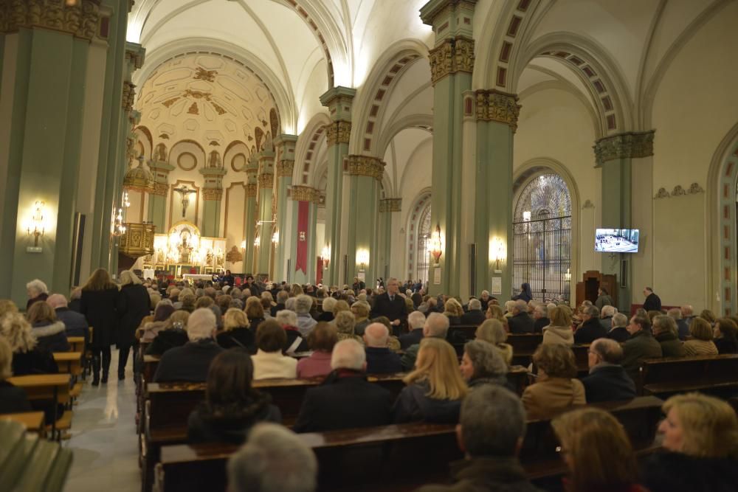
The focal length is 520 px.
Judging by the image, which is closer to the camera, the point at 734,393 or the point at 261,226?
the point at 734,393

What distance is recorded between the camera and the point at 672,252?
14320 millimetres

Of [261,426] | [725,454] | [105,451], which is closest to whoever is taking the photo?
[261,426]

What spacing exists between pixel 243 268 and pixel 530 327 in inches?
1126

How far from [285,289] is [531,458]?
1050cm

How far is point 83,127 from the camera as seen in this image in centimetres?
967

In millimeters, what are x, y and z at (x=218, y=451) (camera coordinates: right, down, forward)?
(-660, 897, 2291)

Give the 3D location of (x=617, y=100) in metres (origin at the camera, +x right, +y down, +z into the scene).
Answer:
(7.48, -4.38, 15.79)

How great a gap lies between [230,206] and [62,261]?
90.8ft

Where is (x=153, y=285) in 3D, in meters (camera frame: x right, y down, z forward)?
(-5.59, 1.03, 13.56)

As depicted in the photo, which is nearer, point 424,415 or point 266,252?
point 424,415

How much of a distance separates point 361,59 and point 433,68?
5.80 metres

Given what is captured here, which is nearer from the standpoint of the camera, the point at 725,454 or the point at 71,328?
the point at 725,454

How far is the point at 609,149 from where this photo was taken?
52.3ft

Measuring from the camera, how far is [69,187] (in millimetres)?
8789

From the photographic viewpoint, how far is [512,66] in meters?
12.5

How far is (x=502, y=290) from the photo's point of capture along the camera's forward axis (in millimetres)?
12500

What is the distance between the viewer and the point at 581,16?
14.8 metres

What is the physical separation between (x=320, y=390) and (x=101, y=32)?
9.65 m

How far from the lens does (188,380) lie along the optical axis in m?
3.78

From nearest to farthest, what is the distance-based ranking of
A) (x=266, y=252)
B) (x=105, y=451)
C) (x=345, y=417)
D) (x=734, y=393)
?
(x=345, y=417) < (x=105, y=451) < (x=734, y=393) < (x=266, y=252)

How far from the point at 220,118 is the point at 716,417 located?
112 feet

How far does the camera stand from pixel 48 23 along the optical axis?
8.59m
